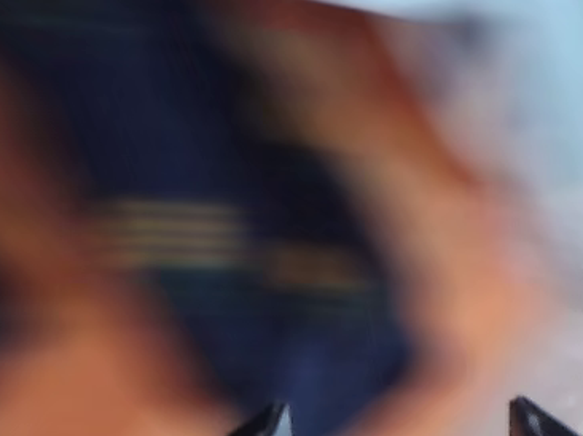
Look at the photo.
(1) Please report the distance between the lens and the spot at pixel <37, 66>. Give it in centimeters. Roughly is fine.
Solution: 17 centimeters
(2) distance from the spot at pixel <389, 244> to the spot at pixel <125, 293>, in centimeters? Roughly is fine.
Solution: 7 centimeters
(3) Quick sanity check: the spot at pixel <389, 244> more than 10 centimeters out from the camera? (Y/N)
Solution: Y
(4) Estimate the distance between the camera and the spot at pixel <125, 293>. Give it in centimeters. Roughly is fine.
Solution: 18 centimeters
